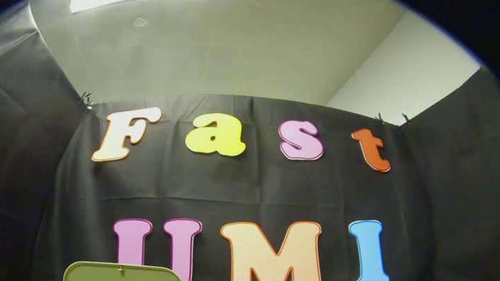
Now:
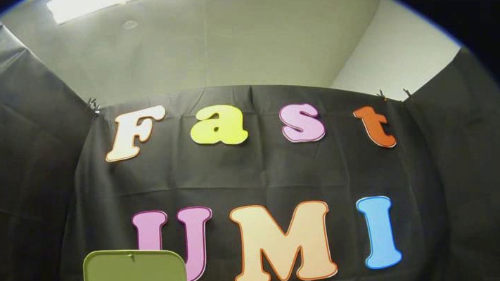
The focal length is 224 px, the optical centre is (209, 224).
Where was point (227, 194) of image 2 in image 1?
[219, 207]
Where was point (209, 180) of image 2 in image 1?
[201, 191]
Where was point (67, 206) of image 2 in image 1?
[44, 204]
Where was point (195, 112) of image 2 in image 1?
[192, 118]
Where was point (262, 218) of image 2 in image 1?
[254, 236]
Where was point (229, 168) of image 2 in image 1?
[223, 181]
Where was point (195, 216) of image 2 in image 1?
[184, 229]
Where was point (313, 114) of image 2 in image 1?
[313, 132]
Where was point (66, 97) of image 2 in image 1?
[62, 87]
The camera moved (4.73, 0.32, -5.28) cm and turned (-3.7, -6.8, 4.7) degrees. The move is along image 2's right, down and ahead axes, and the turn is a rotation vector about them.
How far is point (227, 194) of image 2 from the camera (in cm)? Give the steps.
In image 1: (219, 207)
Lens distortion: too large to triangulate
Estimated depth ≈ 76.8 cm
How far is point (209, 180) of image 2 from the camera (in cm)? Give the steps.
In image 1: (201, 191)
Lens distortion: too large to triangulate
Estimated depth ≈ 78.8 cm
